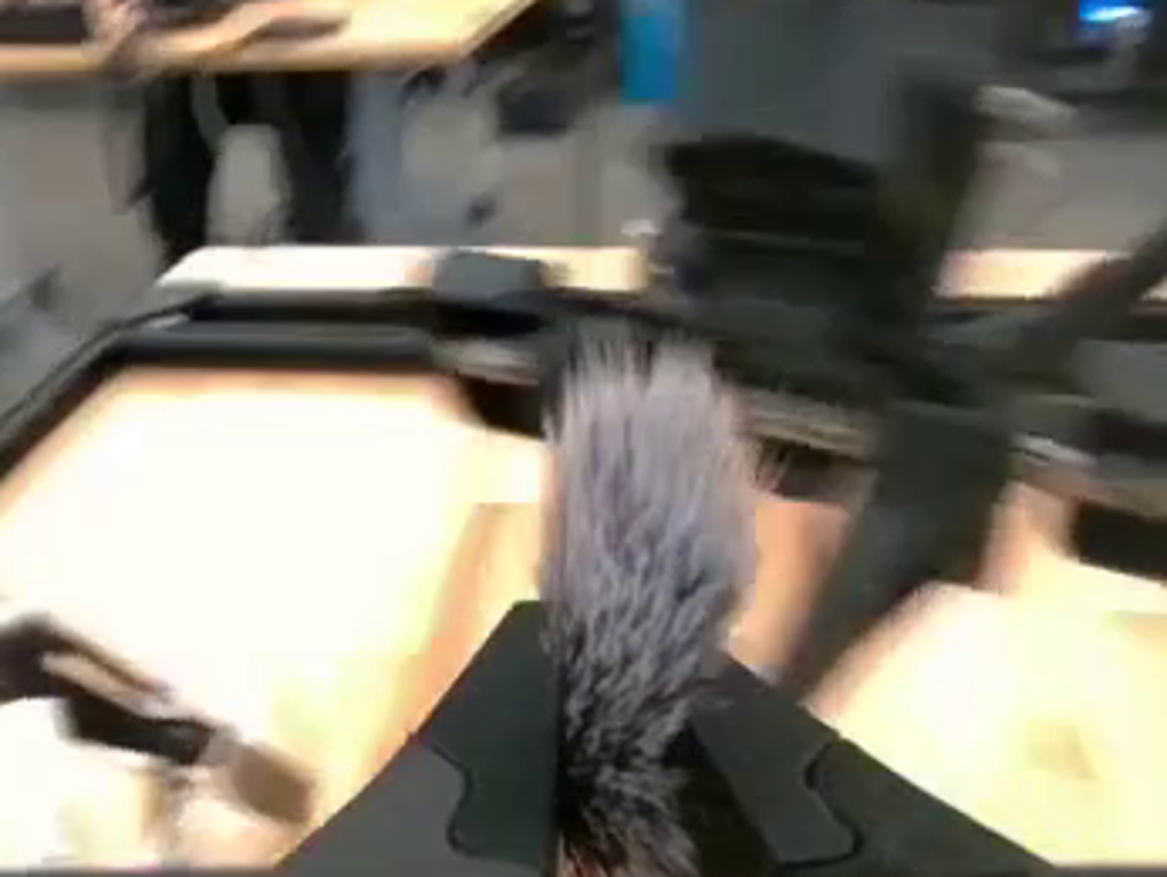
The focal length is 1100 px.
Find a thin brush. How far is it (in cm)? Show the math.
Pixel: (645, 568)
Endpoints: (549, 651), (721, 663)
Apparent size = √((721 − 549)² + (663 − 651)²) = 172 px
True size ≈ 1.4 cm
Depth = focal length × true size ÷ apparent size = 1100 × 1.4 ÷ 172 = 9.0 cm
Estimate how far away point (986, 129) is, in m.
0.203
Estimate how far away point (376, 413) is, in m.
0.573
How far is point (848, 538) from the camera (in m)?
0.206
